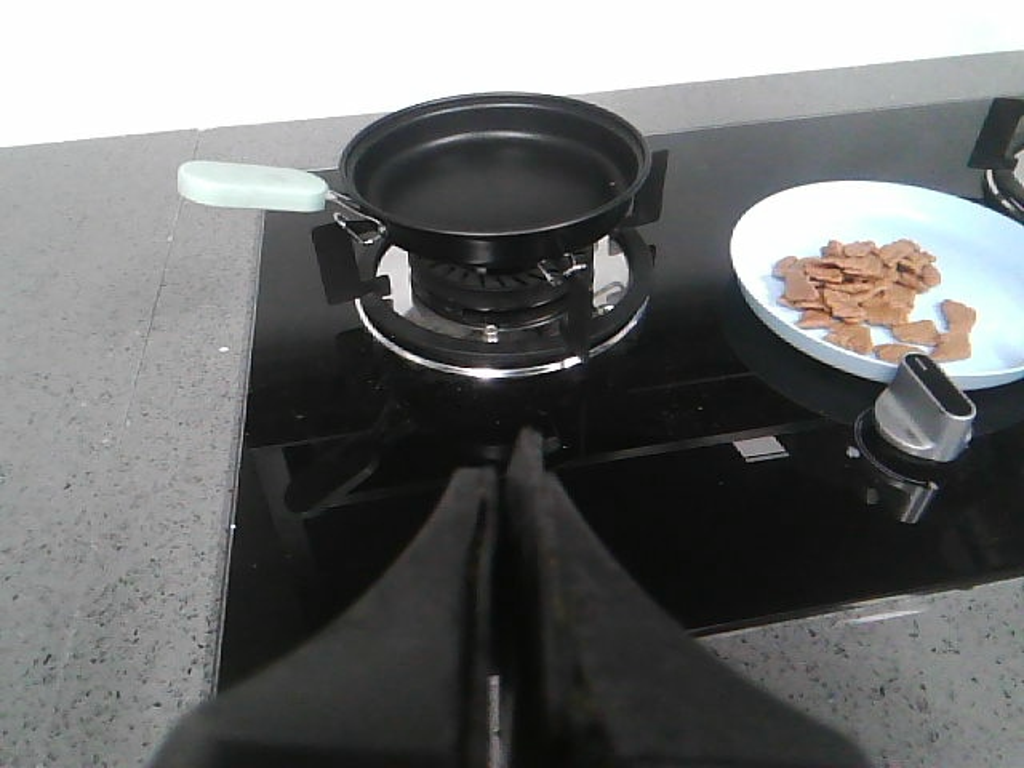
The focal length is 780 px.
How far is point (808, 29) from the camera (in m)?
0.706
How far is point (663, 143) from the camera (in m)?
0.616
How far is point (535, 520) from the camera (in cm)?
9.9
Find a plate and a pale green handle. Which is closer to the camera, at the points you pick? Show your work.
Plate: at (975, 343), depth ≈ 41.7 cm
Pale green handle: at (253, 186), depth ≈ 34.6 cm
Depths: 34.6 < 41.7
Answer: pale green handle
